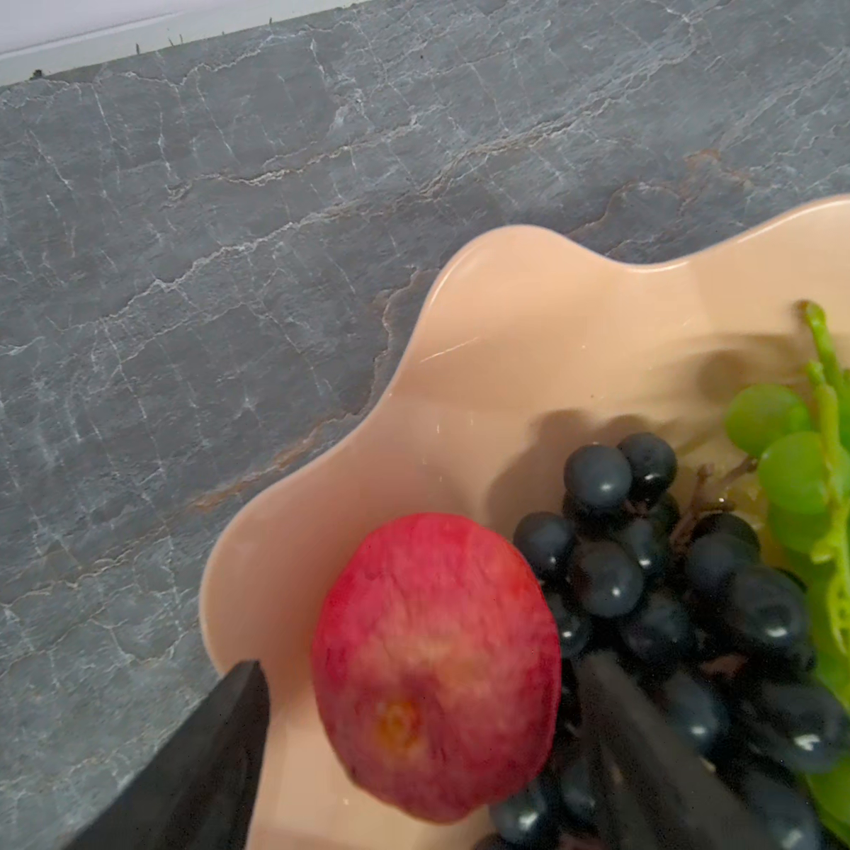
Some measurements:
(1) Does the mottled red apple fit in 0.03 metres of space side to side? Answer in JSON.
Solution: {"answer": false}
